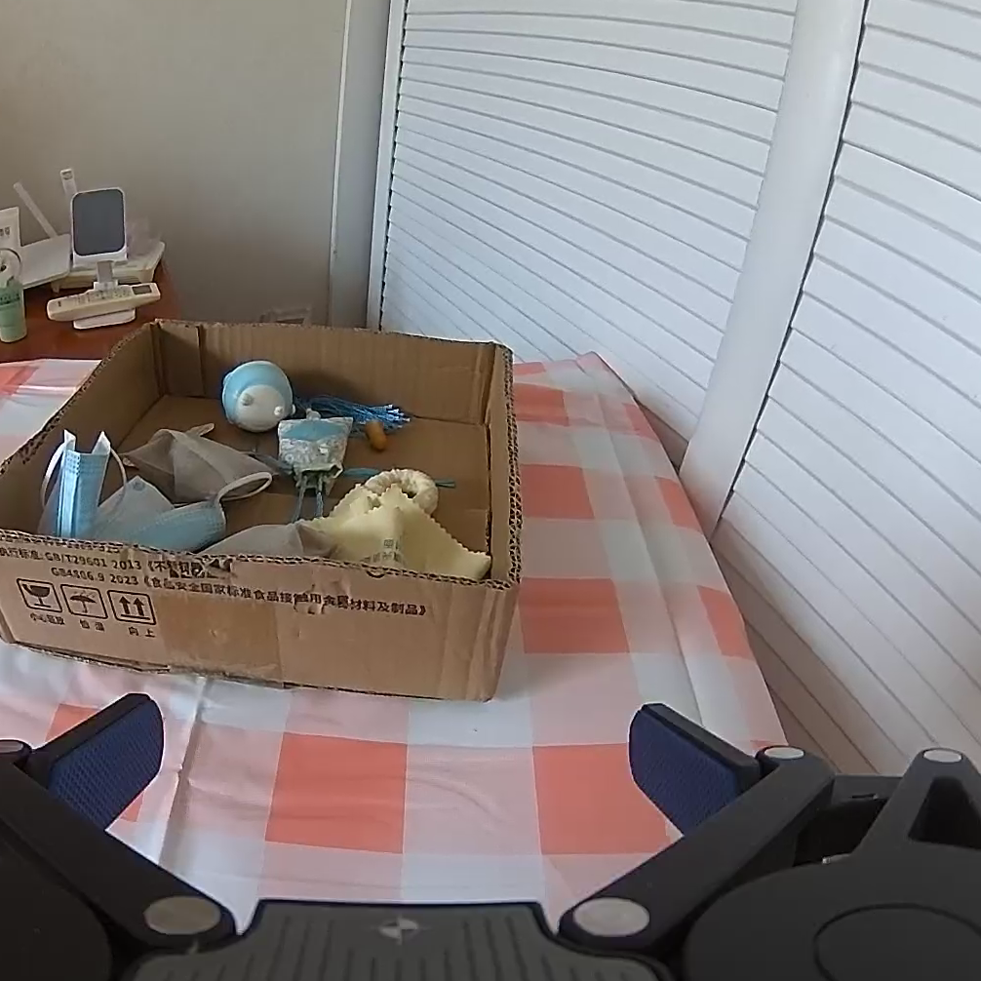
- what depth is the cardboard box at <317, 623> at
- 30.4cm
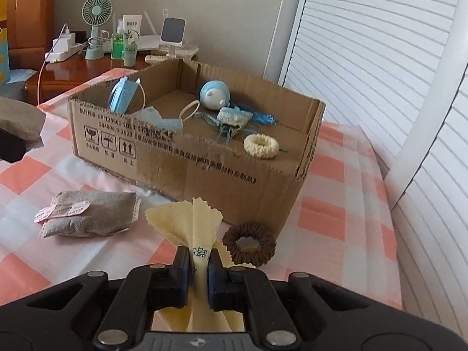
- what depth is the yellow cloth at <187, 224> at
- 15.4cm
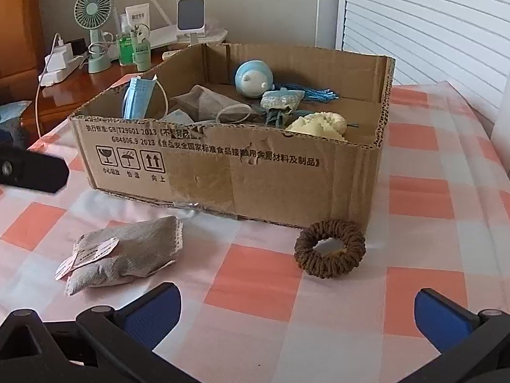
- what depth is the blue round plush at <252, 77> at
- 40.4cm
